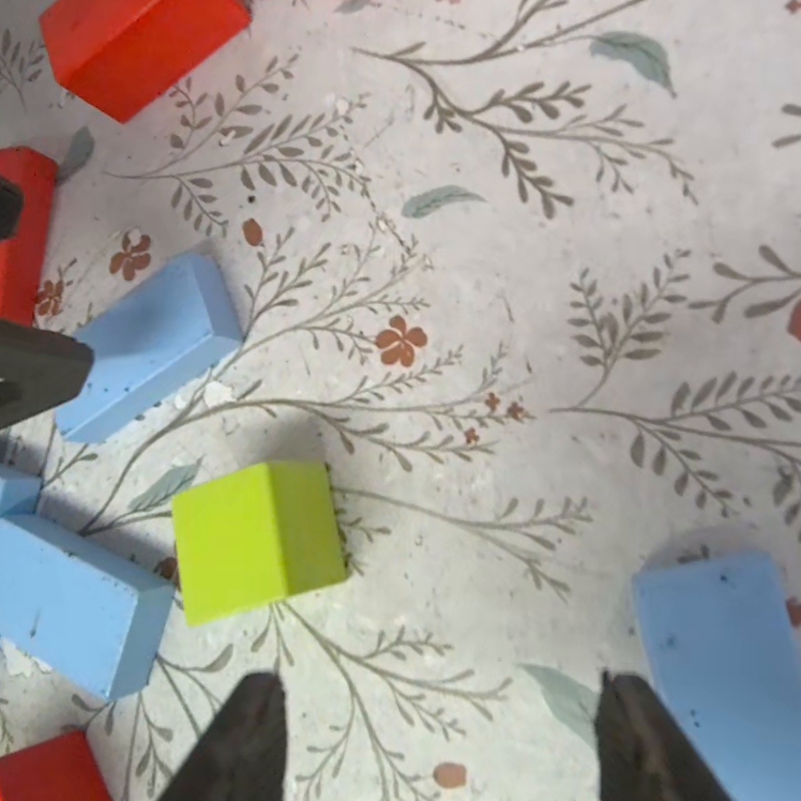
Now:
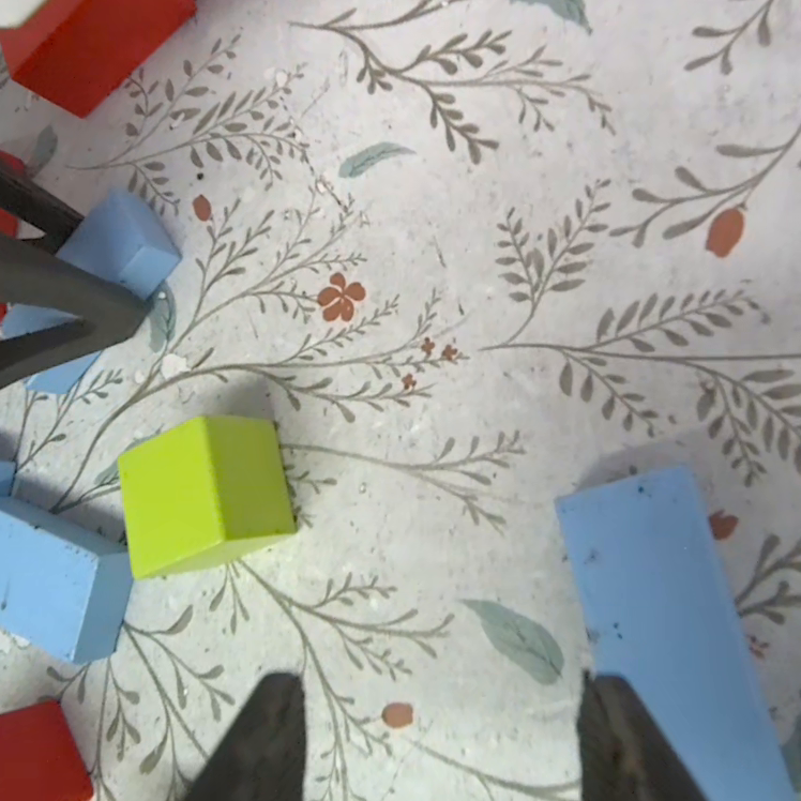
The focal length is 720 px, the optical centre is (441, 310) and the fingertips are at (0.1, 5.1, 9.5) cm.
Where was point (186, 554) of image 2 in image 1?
[245, 604]
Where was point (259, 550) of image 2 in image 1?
[306, 594]
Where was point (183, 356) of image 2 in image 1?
[228, 385]
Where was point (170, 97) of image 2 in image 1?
[220, 112]
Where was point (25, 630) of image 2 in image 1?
[50, 656]
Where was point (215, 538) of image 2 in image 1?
[278, 592]
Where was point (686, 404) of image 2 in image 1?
[762, 487]
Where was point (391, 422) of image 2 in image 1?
[451, 475]
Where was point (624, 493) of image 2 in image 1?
[705, 579]
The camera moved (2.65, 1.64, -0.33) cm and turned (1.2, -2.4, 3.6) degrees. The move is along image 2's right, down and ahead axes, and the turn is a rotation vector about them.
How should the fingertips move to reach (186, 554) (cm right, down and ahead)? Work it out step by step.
Same point in image 1: (245, 604)
Lens distortion: small
Corrected for the turn = (245, 604) rotated by (-1.2, 2.4, -3.6) degrees = (295, 630)
Disparity in x = 295 − 186 = 109 px
Pixels from centre = 295 − 441 = -146 px
Depth = (focal length × move right − pixels from centre × move ahead) ÷ disparity = (720 × 2.65 − (-146) × (-0.33)) ÷ 109 = (1908 − 48.18) ÷ 109 = 1859.82 ÷ 109 = 17.1 cm
Right of the camera ≈ -6.1 cm
Down from the camera ≈ 5.4 cm
From the fingertips = (right, down, depth) − fingertips = (-6.1, 5.4, 17.1) − (0.1, 5.1, 9.5) = (-6.2, 0.3, 7.6) cm
Between the fingers? no
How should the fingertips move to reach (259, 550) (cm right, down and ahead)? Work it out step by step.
Same point in image 1: (306, 594)
Lens distortion: small
Corrected for the turn = (306, 594) rotated by (-1.2, 2.4, -3.6) degrees = (355, 617)
Disparity in x = 355 − 259 = 96 px
Pixels from centre = 355 − 441 = -86 px
Depth = (focal length × move right − pixels from centre × move ahead) ÷ disparity = (720 × 2.65 − (-86) × (-0.33)) ÷ 96 = (1908 − 28.38) ÷ 96 = 1879.62 ÷ 96 = 19.6 cm
Right of the camera ≈ -5.0 cm
Down from the camera ≈ 6.1 cm
From the fingertips = (right, down, depth) − fingertips = (-5.0, 6.1, 19.6) − (0.1, 5.1, 9.5) = (-5.1, 1.0, 10.1) cm
Between the fingers? no
